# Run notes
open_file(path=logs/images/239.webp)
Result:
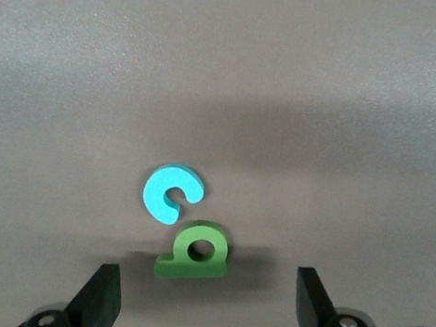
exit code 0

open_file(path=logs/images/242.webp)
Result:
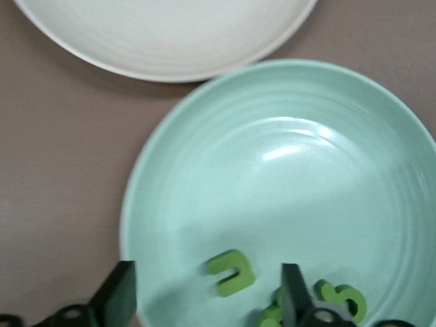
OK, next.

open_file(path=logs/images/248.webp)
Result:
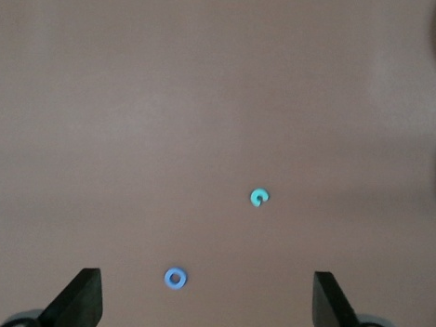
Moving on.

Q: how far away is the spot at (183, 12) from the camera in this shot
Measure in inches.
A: approximately 20.9 inches
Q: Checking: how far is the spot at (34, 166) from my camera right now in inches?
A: approximately 23.0 inches
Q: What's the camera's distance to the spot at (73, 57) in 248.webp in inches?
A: approximately 22.0 inches
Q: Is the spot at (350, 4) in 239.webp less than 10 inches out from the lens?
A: yep
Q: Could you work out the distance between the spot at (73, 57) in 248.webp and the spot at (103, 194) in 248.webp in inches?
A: approximately 8.6 inches
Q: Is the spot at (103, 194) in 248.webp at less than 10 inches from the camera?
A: nope
